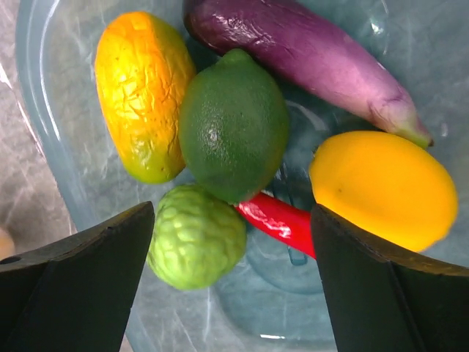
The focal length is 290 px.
Straight-line range from the fingertips to the red chili: 58 millimetres.
Straight-line range from the fingertips to the purple eggplant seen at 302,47: 96 millimetres.
Straight-line range from the fingertips to the lemon seen at 374,177: 78 millimetres.
